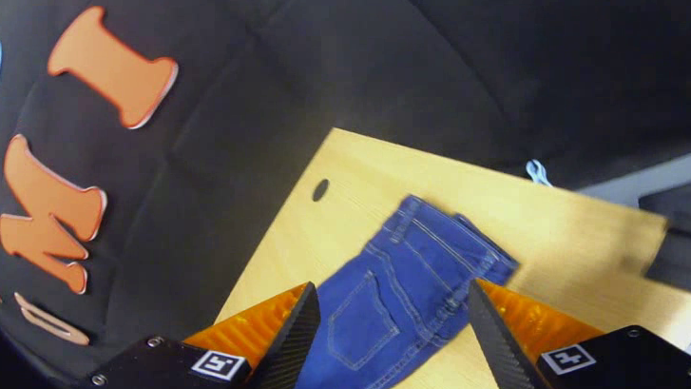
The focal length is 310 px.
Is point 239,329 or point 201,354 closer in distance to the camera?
point 201,354

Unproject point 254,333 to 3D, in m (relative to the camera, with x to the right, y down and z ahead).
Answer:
(-0.036, 0.061, 0.103)

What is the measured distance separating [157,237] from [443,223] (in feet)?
2.022

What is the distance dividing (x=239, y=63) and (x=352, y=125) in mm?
312

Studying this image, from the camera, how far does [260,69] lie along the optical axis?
1.872 ft

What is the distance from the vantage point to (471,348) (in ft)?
0.656

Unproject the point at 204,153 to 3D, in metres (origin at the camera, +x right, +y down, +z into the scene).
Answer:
(-0.296, -0.087, 0.584)

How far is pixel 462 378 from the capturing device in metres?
0.189

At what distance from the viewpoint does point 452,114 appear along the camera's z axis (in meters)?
0.614

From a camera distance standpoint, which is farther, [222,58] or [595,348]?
[222,58]

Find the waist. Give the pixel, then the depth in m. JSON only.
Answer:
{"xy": [459, 230], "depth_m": 0.268}

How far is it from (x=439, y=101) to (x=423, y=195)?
1.148 feet

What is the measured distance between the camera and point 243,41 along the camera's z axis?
53.0 cm

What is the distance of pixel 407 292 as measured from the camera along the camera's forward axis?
282mm

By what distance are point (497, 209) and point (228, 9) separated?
0.631 m

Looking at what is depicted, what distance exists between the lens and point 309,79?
0.620 m

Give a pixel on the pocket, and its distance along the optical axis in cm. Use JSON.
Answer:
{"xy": [364, 320], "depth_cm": 30.1}

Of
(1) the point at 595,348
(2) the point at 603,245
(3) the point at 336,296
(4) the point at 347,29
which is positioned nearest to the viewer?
(1) the point at 595,348

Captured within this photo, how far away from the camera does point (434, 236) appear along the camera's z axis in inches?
11.49
